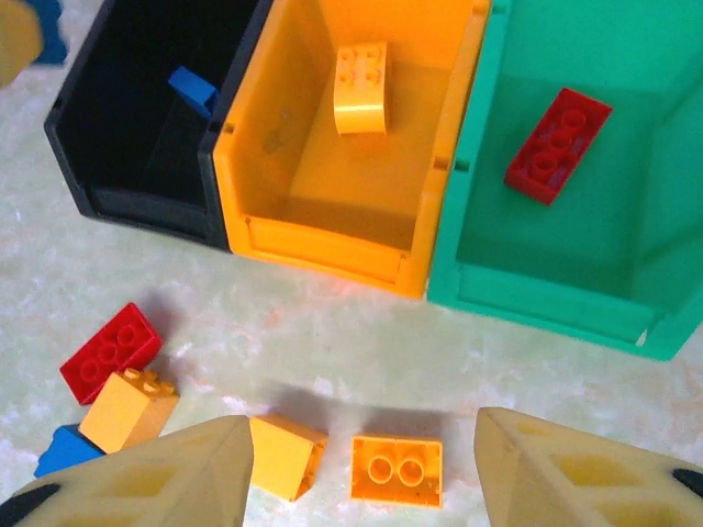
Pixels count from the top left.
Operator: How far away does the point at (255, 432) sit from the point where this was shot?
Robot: 9.1 in
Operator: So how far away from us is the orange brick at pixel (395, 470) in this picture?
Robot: 8.9 in
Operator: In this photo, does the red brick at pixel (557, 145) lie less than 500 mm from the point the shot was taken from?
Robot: yes
